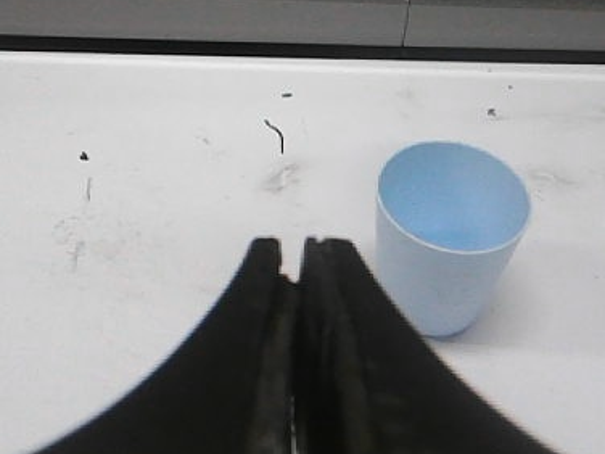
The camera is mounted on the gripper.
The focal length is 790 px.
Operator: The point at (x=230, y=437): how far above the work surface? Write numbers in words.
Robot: twenty-nine centimetres
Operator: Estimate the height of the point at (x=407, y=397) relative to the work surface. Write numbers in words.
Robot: twenty-nine centimetres
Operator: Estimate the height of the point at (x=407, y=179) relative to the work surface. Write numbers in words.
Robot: six centimetres
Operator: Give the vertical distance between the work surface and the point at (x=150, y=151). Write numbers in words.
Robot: zero centimetres
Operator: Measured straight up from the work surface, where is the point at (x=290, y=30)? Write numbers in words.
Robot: two centimetres
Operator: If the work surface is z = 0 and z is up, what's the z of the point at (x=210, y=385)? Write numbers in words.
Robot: twenty-nine centimetres
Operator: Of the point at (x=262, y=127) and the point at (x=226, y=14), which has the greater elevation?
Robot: the point at (x=226, y=14)
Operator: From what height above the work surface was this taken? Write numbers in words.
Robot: thirty-six centimetres
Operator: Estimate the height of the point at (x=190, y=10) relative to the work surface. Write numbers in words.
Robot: four centimetres
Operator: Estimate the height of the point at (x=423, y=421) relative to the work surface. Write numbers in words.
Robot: twenty-nine centimetres
